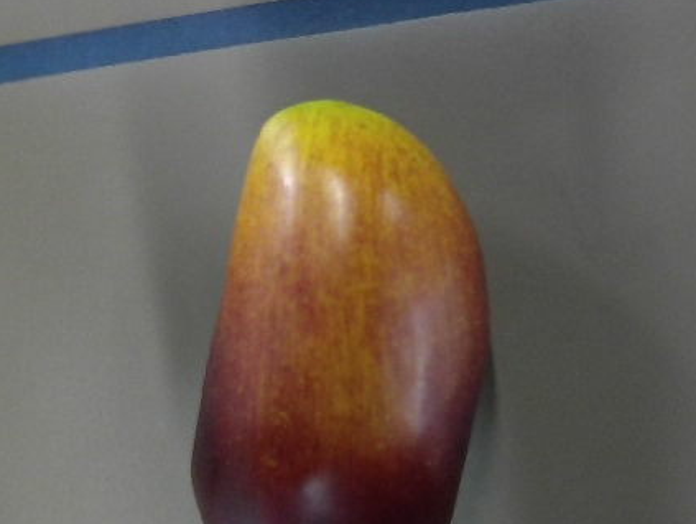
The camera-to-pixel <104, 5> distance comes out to 212 mm.
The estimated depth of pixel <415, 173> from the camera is 177 mm.
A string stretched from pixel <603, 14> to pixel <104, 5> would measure 132 mm.
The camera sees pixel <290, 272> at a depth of 170 mm.
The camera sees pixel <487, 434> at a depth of 206 mm.
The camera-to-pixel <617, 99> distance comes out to 200 mm.
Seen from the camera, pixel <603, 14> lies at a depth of 200 mm.
